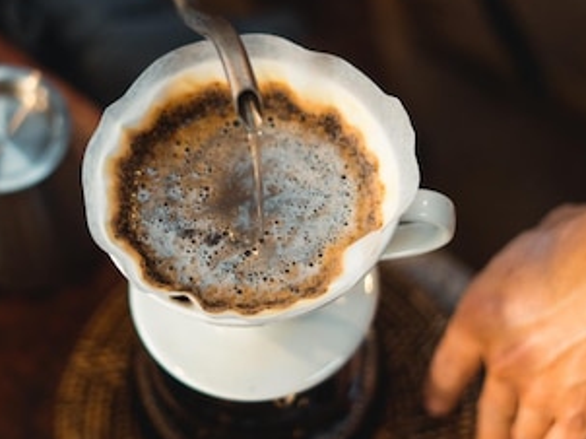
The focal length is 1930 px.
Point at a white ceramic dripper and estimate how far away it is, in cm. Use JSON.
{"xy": [309, 319], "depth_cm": 76.4}
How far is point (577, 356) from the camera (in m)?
0.79
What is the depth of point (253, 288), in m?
0.73
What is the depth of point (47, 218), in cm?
84.3
